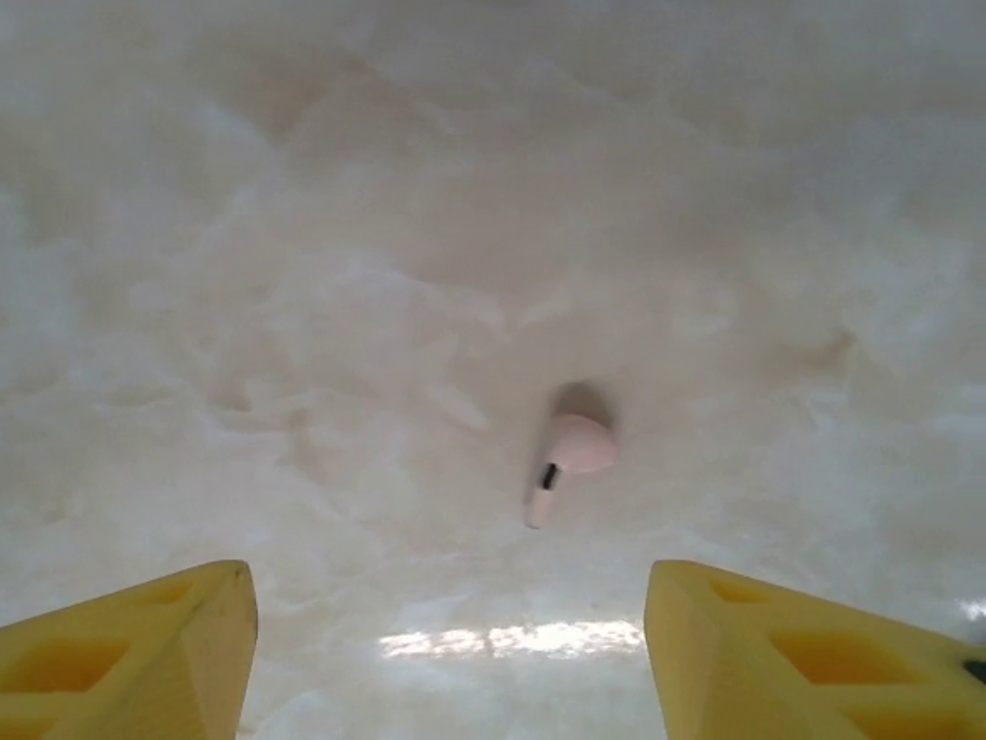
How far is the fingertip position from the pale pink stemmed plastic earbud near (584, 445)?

Roughly 0.070 metres

